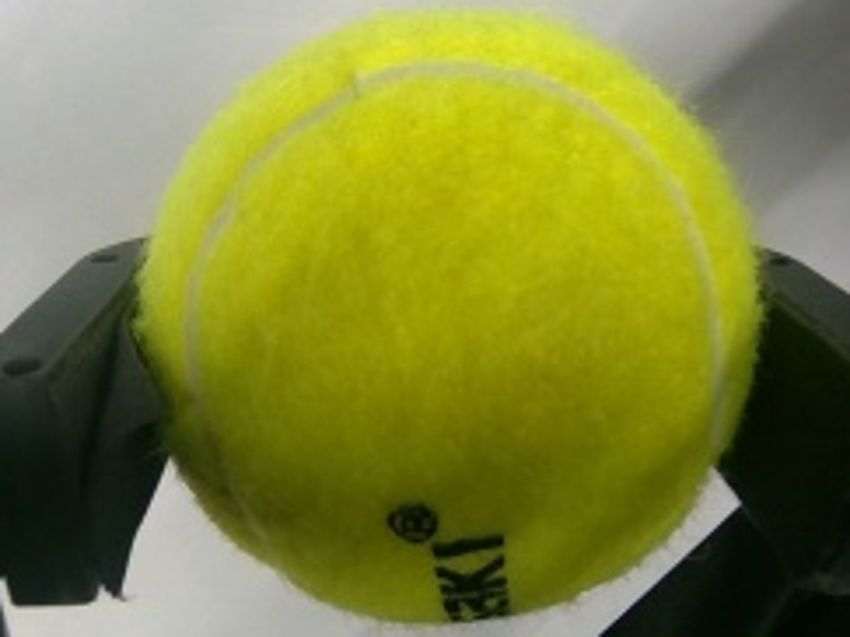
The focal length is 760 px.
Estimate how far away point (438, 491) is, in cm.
8.2
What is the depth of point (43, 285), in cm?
16.0
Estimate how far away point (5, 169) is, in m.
0.16
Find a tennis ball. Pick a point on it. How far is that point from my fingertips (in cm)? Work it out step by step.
Where the fingertips would meet: pixel (432, 303), depth ≈ 10.8 cm
Tennis ball: pixel (445, 313), depth ≈ 7.5 cm
Ahead = object depth - fingertip depth = 7.5 - 10.8 = -3.3 cm
Right of the fingertips ≈ 0.0 cm
Down from the fingertips ≈ 0.2 cm
Distance = √(ahead² + right² + down²) = √((-3.3)² + 0.0² + 0.2²) = 3.3 cm
